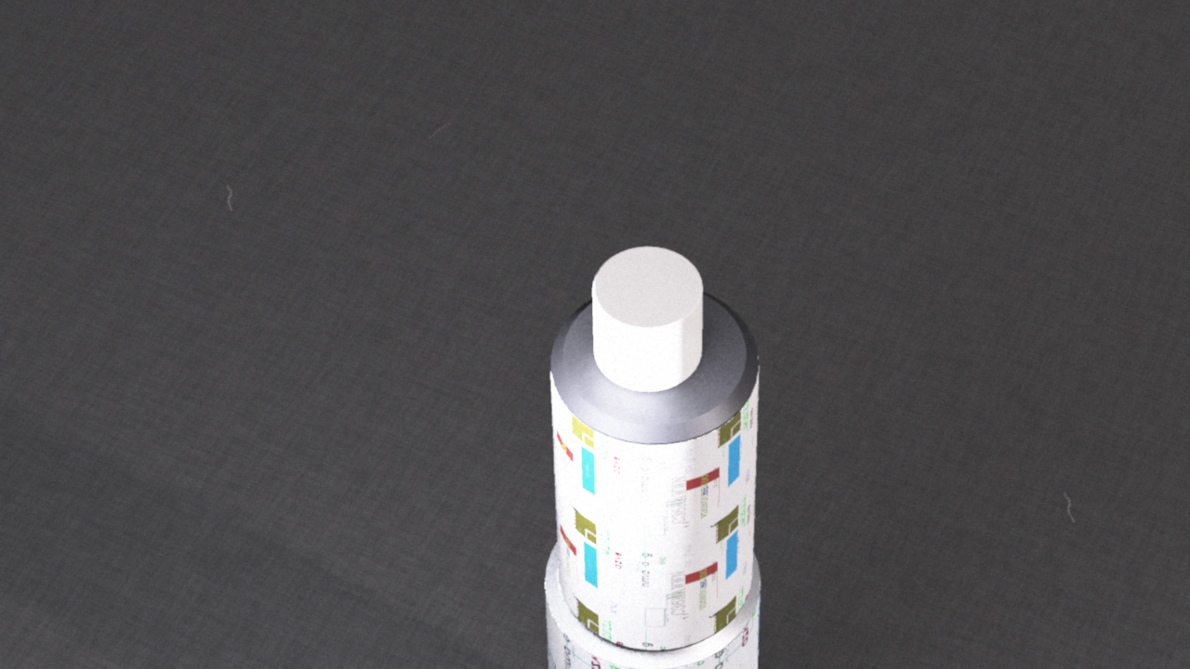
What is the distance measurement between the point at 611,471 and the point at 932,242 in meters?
0.46

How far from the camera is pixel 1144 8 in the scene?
1.65 metres

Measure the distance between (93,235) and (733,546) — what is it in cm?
48.7

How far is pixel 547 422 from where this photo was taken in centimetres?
149.8

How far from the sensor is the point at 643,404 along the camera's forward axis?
1118 millimetres

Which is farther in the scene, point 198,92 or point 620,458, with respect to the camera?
point 198,92

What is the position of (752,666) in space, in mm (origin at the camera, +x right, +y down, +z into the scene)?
(55, 116, 1247)

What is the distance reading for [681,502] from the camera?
113.8 cm

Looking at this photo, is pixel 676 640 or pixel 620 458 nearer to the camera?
pixel 620 458

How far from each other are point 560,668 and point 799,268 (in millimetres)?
357

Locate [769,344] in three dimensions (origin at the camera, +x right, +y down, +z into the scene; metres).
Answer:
(0.074, 0.004, 1.523)

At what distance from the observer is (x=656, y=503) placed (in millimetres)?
1137

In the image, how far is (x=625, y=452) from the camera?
44.03 inches

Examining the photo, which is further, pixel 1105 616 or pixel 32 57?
pixel 32 57

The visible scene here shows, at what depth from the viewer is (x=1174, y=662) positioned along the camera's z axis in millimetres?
1416

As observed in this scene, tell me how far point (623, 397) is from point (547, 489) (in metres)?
0.36

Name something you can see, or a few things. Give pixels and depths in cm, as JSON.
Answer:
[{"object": "can", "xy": [656, 488], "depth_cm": 113.1}]

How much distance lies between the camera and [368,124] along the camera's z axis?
1607 mm
